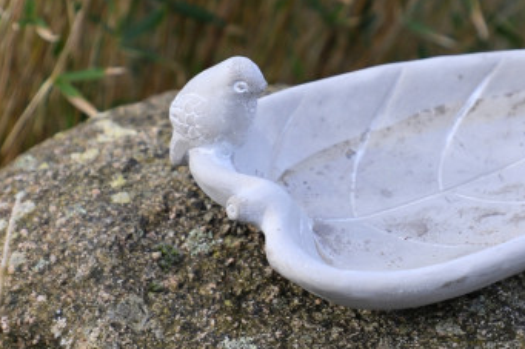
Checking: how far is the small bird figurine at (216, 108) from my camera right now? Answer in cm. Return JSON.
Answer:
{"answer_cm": 81.3}
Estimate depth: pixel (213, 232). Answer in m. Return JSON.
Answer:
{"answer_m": 0.843}
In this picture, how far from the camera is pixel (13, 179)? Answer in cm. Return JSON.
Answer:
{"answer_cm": 89.1}
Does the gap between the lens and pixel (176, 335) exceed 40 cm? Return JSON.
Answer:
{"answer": true}
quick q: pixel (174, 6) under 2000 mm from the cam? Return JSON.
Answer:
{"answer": true}
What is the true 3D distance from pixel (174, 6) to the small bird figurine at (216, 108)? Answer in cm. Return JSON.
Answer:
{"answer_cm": 31.0}
